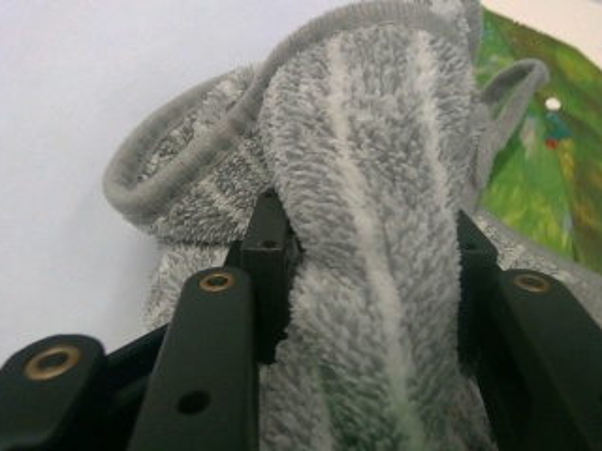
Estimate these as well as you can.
Which object, the point at 66,164 or the fabric at 369,245, has more distance to the camera?
Farther: the point at 66,164
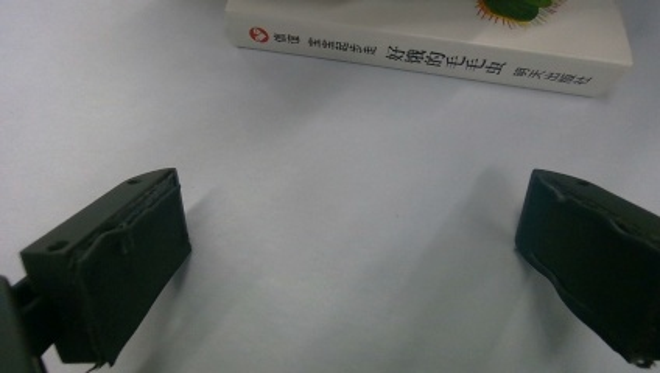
Which object, the point at 156,221 or the point at 294,232, has more distance to the camera?
Farther: the point at 294,232
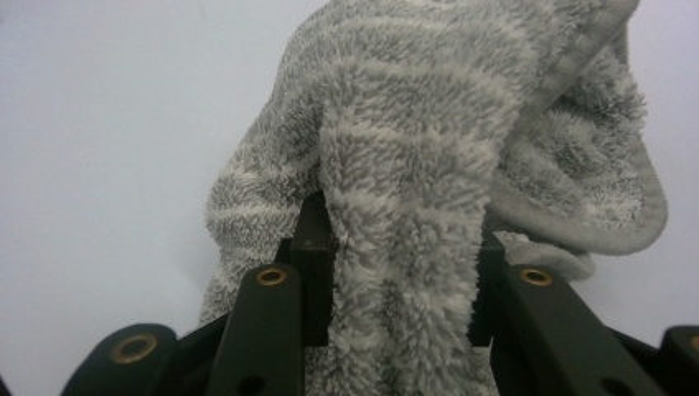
Which object, the point at 180,307 or the point at 297,271, has more distance to the camera?
Farther: the point at 180,307
